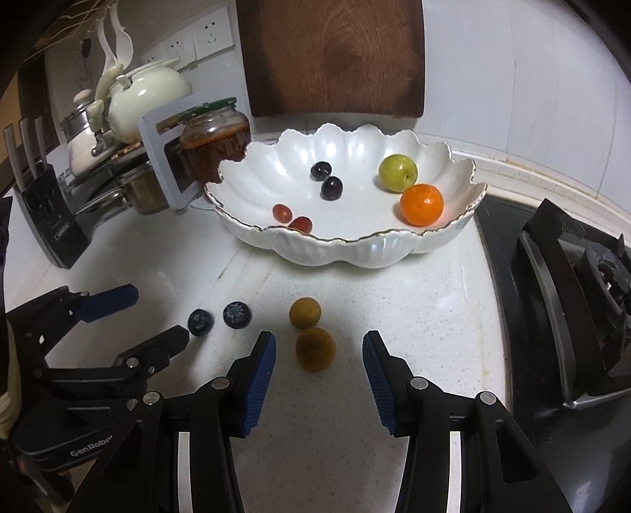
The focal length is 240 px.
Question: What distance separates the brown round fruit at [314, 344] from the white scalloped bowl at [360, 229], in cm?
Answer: Somewhere around 13.5 cm.

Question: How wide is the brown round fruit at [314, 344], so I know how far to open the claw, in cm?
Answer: roughly 2.6 cm

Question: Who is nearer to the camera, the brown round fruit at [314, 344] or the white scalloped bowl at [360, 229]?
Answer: Closer: the brown round fruit

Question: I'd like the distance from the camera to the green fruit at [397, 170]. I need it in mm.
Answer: Depth: 255 mm.

